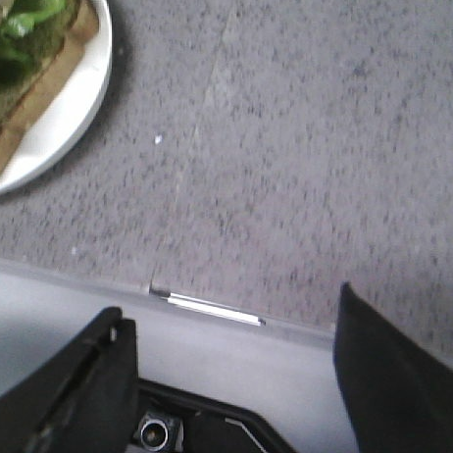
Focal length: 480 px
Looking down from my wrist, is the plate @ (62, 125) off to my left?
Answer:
yes
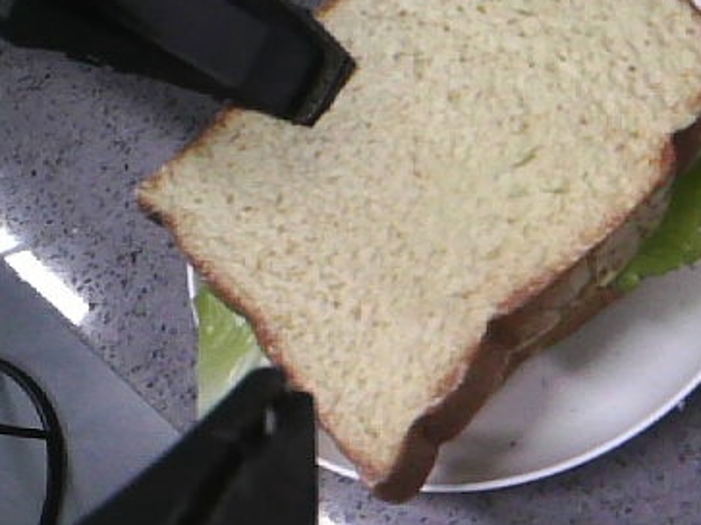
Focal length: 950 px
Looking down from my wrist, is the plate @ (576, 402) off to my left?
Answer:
no
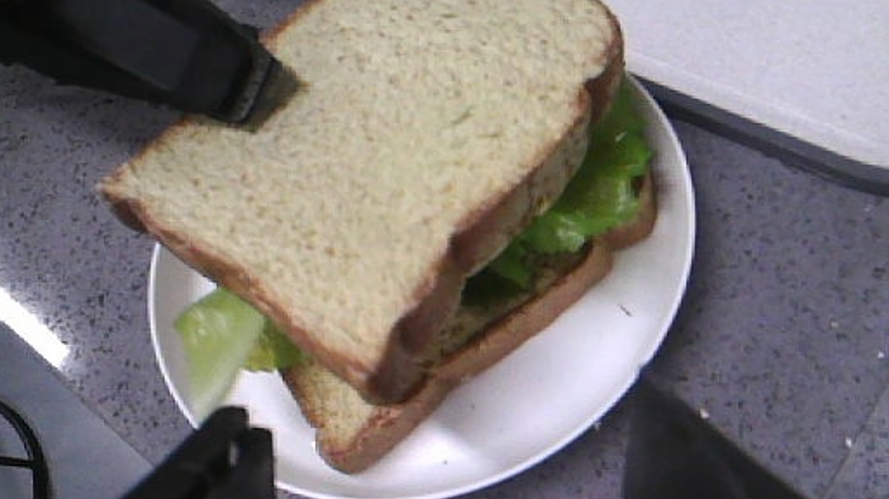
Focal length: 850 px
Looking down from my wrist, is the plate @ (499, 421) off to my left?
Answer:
no
